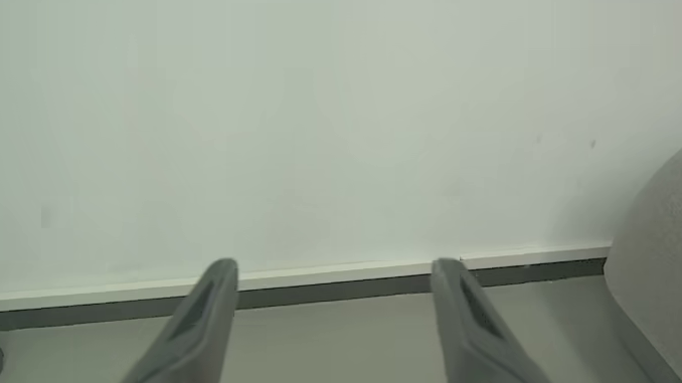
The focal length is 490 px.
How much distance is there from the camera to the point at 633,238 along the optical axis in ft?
1.998

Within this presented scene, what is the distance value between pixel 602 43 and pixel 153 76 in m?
0.551

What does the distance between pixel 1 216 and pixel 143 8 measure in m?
0.332

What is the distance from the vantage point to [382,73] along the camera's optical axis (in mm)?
613

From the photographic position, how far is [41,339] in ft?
2.223

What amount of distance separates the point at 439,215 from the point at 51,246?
1.800 feet

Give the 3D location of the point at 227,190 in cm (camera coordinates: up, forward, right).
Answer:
(0.1, 65.2, -15.1)

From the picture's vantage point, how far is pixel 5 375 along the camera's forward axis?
621mm

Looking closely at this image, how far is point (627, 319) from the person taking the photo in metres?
0.622

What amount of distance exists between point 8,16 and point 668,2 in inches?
30.03

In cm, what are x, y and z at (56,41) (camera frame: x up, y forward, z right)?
(16.3, 53.8, -30.8)

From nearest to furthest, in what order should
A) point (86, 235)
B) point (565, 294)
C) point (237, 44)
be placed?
point (237, 44) → point (86, 235) → point (565, 294)

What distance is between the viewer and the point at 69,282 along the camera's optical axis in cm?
67.7

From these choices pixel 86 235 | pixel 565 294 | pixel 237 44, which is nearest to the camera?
pixel 237 44

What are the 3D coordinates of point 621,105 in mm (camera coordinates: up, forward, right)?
(117, 682, 383)

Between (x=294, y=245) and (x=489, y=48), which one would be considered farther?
(x=294, y=245)

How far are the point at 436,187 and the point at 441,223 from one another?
0.064 m

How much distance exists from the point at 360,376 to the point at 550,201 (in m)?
0.389

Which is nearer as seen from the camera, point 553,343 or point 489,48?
point 489,48

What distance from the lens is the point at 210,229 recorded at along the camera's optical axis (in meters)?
0.675

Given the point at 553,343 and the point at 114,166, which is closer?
the point at 114,166

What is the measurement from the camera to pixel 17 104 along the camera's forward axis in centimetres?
55.9

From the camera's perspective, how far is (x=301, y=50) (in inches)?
23.07
